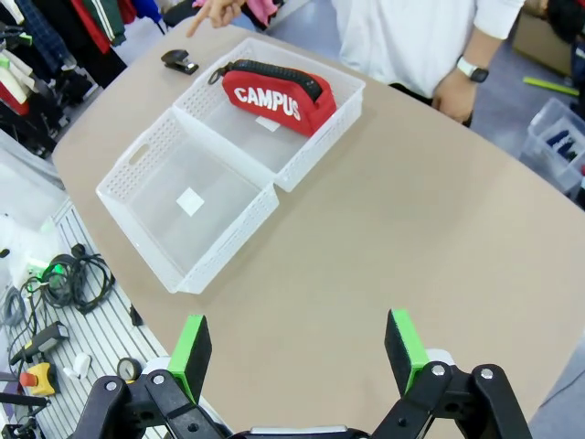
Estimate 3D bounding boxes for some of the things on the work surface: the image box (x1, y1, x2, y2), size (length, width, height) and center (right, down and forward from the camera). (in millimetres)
1. white plastic basket: [97, 109, 278, 294]; [308, 225, 72]; [-192, -45, 538] mm

